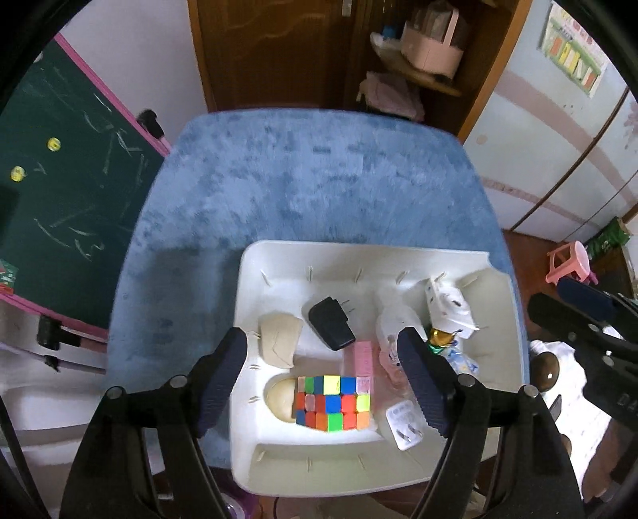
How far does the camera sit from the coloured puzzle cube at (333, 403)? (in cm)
19.0 cm.
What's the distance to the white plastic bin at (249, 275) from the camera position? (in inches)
9.3 in.
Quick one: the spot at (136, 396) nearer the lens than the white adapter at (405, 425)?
Yes.
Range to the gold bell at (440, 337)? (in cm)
24.8 cm.
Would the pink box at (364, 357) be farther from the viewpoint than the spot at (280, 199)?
No.
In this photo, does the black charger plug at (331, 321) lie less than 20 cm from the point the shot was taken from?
No.
